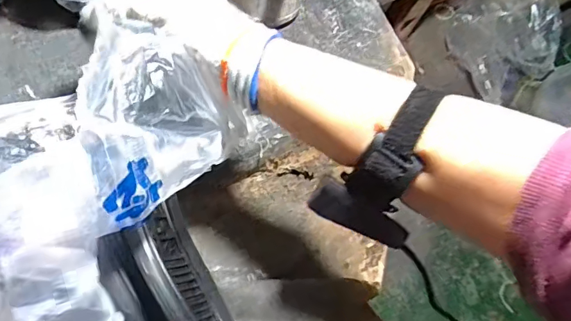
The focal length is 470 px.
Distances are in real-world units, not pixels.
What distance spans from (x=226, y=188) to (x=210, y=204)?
0.029 metres

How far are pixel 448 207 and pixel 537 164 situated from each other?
5.6 cm

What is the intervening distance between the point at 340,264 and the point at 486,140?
285 millimetres

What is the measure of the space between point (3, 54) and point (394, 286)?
86.1 centimetres

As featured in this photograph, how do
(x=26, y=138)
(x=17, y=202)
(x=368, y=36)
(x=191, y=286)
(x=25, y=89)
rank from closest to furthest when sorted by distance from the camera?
1. (x=17, y=202)
2. (x=26, y=138)
3. (x=191, y=286)
4. (x=25, y=89)
5. (x=368, y=36)

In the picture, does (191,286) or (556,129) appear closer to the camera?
(556,129)

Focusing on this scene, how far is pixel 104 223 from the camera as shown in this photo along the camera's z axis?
0.314 meters

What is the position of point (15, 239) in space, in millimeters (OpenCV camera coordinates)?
(-154, 46, 250)

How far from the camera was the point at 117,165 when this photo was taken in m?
0.282

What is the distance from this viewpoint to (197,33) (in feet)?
1.141

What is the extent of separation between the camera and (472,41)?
1.357 meters

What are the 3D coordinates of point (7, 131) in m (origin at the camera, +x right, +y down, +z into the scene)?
(-0.212, -0.022, 0.329)

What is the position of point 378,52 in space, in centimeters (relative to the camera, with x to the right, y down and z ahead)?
(10.6, -13.1, 58.5)

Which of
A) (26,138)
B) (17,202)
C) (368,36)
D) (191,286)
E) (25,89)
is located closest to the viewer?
(17,202)

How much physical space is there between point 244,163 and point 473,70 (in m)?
0.967

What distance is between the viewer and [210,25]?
35.2 cm

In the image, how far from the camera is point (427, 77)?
1.345 m

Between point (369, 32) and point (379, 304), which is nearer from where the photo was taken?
point (369, 32)

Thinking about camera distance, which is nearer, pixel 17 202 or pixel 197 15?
pixel 17 202

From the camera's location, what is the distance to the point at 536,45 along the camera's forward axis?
1.380m

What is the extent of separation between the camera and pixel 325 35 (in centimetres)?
58.6

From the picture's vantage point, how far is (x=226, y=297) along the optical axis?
45.7cm

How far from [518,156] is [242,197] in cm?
30.0
